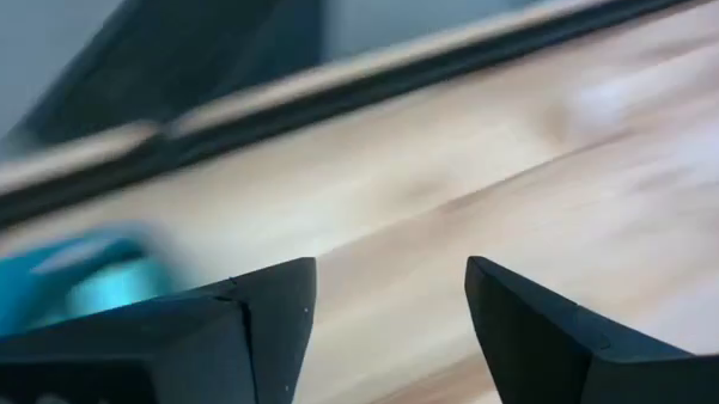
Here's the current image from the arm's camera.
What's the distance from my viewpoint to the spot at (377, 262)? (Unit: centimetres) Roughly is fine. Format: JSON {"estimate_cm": 28}
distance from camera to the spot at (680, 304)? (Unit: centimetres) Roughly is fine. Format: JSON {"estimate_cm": 29}
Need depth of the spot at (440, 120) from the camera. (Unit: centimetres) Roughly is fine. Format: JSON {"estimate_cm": 32}
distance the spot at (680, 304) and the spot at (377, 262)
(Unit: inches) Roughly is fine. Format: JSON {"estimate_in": 9}
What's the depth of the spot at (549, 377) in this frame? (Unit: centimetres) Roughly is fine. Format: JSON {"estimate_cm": 7}
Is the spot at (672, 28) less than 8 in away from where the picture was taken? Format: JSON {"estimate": false}
